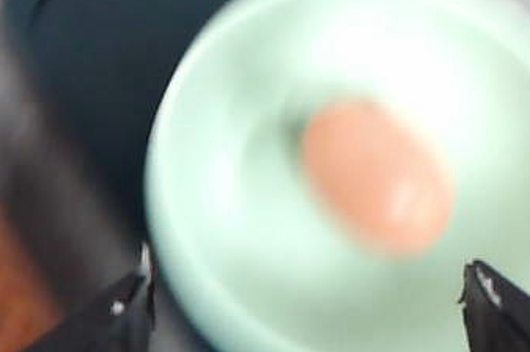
**Question:** what depth is the egg near column 371, row 170 at
**Answer:** 0.268 metres.

**Question:** Measure longest side of the egg near column 371, row 170.
**Answer:** 0.065 metres.

**Question:** 0.08 metres of clearance, enough for the egg near column 371, row 170?
**Answer:** Yes.

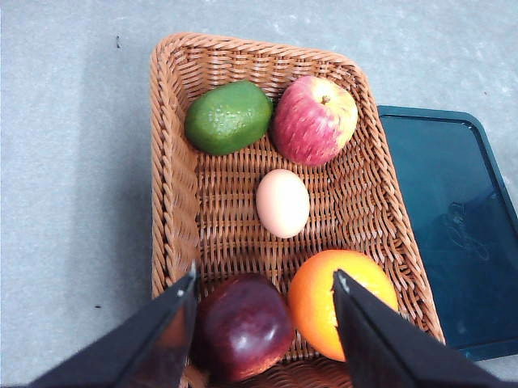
**Question:** what depth is the apple near column 316, row 119 at
**Answer:** 0.296 metres.

**Question:** Measure longest side of the avocado near column 229, row 117.
**Answer:** 0.077 metres.

**Question:** 0.027 metres of clearance, enough for the avocado near column 229, row 117?
**Answer:** No.

